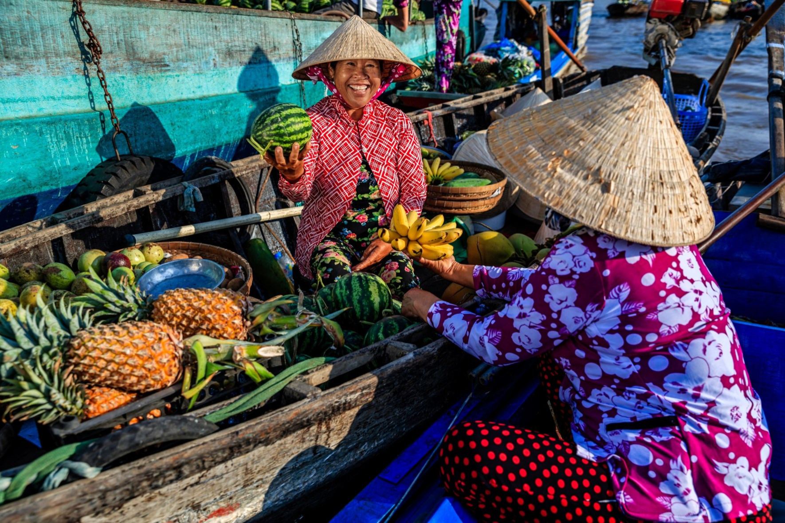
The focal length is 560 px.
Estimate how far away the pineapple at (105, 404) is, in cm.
184.0
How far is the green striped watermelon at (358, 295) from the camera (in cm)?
295.1
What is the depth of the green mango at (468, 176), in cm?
480.1
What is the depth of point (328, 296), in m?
2.992
